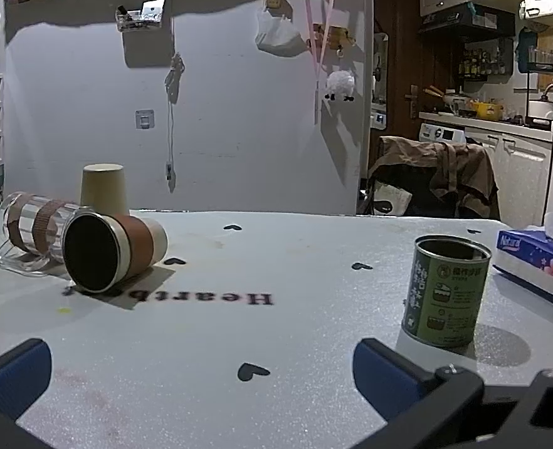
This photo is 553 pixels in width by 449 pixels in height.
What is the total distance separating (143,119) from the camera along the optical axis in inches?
51.37

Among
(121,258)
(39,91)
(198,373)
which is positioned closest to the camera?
(198,373)

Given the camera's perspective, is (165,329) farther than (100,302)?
No

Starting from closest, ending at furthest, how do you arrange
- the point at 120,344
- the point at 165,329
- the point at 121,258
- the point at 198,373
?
1. the point at 198,373
2. the point at 120,344
3. the point at 165,329
4. the point at 121,258

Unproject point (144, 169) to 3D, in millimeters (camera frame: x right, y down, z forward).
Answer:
(-389, -165, 1340)

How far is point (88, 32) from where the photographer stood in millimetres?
1212

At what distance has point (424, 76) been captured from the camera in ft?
11.19

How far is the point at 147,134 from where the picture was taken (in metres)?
1.32

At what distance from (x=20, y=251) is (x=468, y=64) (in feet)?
11.61

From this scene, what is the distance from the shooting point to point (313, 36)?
1280 mm

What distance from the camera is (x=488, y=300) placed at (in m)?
0.48

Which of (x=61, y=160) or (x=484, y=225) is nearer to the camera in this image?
(x=484, y=225)

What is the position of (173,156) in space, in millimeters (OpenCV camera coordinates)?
(-301, -200, 1342)

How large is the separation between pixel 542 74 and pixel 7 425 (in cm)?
271.5

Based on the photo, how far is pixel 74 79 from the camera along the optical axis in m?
1.25

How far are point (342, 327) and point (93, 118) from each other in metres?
1.13

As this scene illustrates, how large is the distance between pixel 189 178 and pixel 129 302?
0.96 meters

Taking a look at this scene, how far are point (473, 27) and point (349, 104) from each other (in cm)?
203.4

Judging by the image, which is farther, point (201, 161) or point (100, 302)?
point (201, 161)

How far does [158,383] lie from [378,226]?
1.716 ft

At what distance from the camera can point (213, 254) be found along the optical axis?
1.929ft

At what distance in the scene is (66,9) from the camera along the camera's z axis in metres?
1.18

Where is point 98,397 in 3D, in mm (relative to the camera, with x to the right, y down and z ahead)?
(-118, 119, 287)
